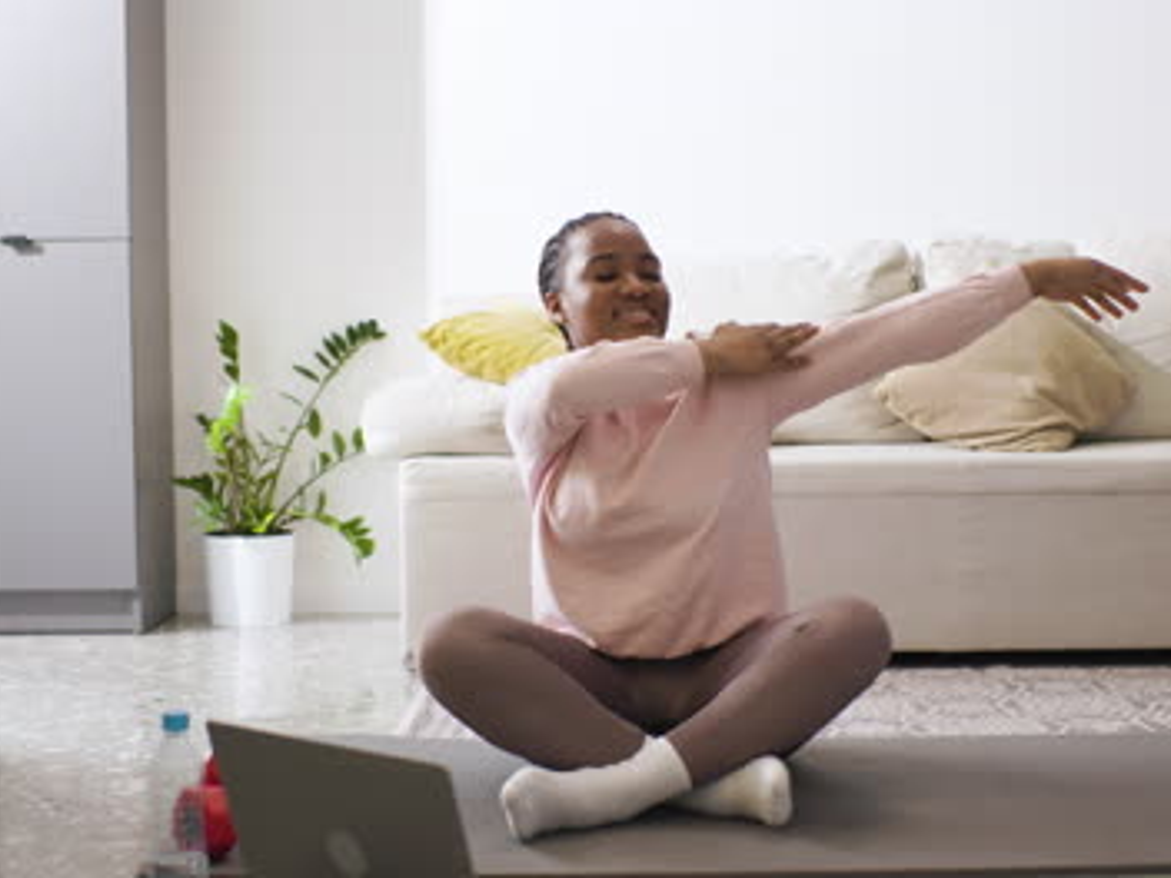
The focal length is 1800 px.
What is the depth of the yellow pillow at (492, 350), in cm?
365.4
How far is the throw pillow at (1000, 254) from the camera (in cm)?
404.3
